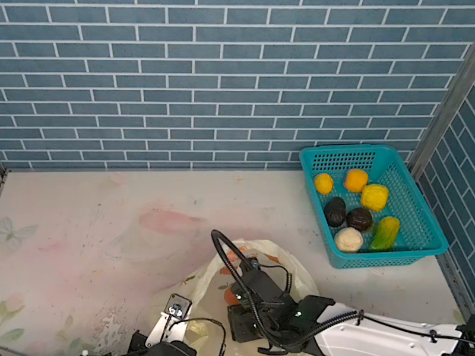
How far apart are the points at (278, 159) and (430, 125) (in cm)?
40.3
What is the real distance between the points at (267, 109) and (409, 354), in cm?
75.0
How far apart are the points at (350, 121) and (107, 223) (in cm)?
68.9
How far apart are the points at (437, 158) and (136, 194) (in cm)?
82.1
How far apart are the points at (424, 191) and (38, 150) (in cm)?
110.6
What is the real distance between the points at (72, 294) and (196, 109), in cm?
54.6
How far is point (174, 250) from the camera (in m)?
1.080
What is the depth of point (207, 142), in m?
1.207
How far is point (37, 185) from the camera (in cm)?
122.9
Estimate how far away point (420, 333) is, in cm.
51.3
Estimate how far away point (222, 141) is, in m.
1.205
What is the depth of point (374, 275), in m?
1.027
